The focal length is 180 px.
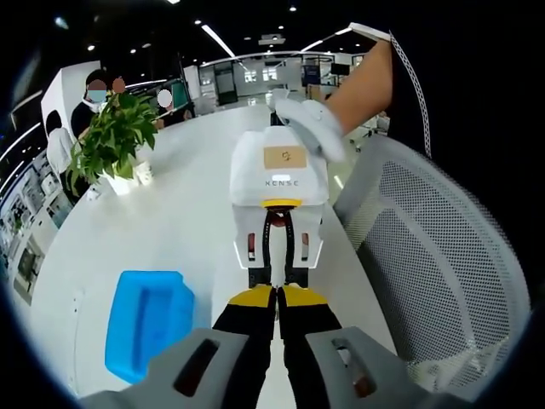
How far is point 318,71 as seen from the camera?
420.8 centimetres

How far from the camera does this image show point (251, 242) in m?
0.166

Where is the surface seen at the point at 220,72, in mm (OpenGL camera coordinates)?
(-1689, 4059, -4179)

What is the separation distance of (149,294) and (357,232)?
371 mm

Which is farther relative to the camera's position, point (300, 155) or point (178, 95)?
point (178, 95)

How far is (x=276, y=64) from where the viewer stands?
4.232m

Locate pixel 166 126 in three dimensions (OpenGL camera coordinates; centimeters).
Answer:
(-107.0, 76.8, -139.1)

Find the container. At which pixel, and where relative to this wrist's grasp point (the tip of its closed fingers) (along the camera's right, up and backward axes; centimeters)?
(146, 324), offset (-19.7, -11.7, -5.3)

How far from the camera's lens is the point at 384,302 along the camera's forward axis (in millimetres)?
203

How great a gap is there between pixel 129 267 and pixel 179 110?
1.564 m

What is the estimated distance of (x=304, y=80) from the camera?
4455 millimetres

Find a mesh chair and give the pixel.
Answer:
(434, 282)

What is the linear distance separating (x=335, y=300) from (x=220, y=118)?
1.312 m

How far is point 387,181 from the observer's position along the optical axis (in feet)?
0.796

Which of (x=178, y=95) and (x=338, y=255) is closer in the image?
(x=338, y=255)

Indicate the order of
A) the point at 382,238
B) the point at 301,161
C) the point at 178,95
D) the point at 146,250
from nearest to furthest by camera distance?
the point at 301,161
the point at 382,238
the point at 146,250
the point at 178,95

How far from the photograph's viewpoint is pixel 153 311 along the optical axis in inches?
7.39

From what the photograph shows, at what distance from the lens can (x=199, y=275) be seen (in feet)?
0.797

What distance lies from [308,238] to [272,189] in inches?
2.36
